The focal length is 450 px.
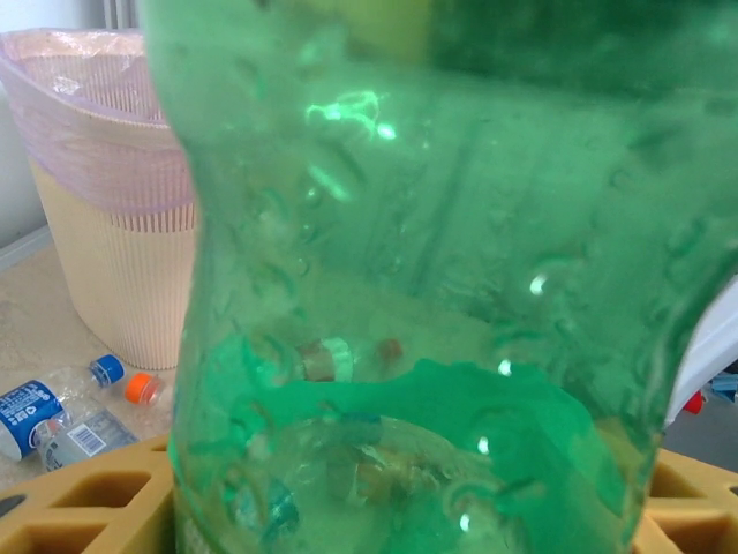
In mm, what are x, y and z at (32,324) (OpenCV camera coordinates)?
(-392, 60, 526)

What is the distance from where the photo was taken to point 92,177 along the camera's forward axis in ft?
1.266

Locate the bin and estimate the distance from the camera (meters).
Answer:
(114, 232), 0.425 meters

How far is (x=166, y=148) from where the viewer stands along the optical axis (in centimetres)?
36.5

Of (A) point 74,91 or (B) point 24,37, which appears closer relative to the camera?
(B) point 24,37

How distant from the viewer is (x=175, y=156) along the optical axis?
37.9cm

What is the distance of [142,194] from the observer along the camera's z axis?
396mm

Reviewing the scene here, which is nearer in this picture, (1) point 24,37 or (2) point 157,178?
(2) point 157,178

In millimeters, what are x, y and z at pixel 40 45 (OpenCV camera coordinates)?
(-328, -231, 451)

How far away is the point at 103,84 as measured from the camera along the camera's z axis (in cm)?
51.2

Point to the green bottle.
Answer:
(415,232)

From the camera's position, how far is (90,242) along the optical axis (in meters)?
0.448

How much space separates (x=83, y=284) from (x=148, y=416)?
0.167 m

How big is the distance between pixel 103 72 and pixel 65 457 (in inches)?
16.14

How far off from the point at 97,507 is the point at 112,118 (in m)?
0.343

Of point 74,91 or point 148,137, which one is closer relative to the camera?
point 148,137

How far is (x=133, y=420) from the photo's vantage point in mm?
457

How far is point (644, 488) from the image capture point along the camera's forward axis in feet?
0.232
